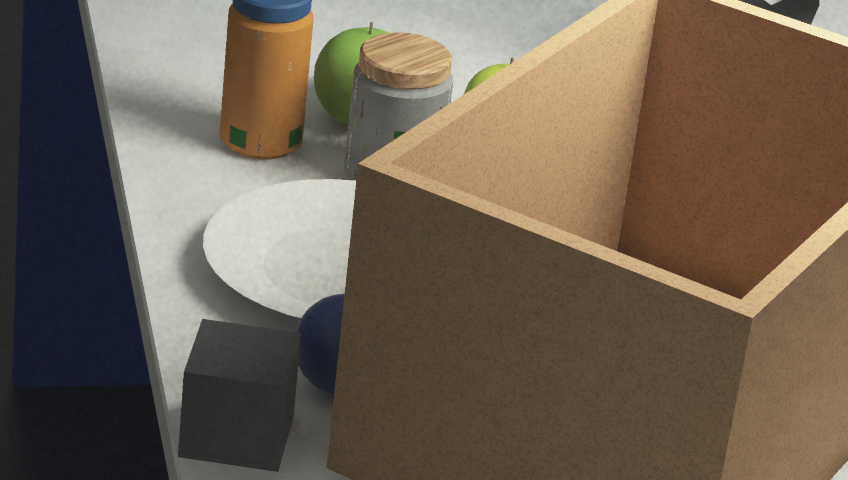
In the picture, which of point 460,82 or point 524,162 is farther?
point 460,82

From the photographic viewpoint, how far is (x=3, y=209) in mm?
3364

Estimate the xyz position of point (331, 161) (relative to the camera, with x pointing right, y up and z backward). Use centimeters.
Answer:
(-7.1, 6.0, -201.1)

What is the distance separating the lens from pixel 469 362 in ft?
5.121

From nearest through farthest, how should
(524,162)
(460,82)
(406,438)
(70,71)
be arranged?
(406,438) < (524,162) < (460,82) < (70,71)

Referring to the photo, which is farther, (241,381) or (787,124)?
(787,124)

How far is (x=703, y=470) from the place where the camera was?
1.499 meters

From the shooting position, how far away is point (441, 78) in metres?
1.934

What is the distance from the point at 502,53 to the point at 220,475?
26.53 inches

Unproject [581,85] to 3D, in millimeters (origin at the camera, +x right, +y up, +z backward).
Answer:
(106, 104, -1763)

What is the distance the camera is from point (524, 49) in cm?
221.9

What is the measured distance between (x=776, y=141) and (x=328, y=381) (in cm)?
36.7

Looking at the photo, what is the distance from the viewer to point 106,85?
2.082 meters

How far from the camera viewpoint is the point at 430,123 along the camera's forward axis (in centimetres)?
160.2

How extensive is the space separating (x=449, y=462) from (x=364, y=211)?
166 mm

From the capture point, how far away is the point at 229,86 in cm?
198.0

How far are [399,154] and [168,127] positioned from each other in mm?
504
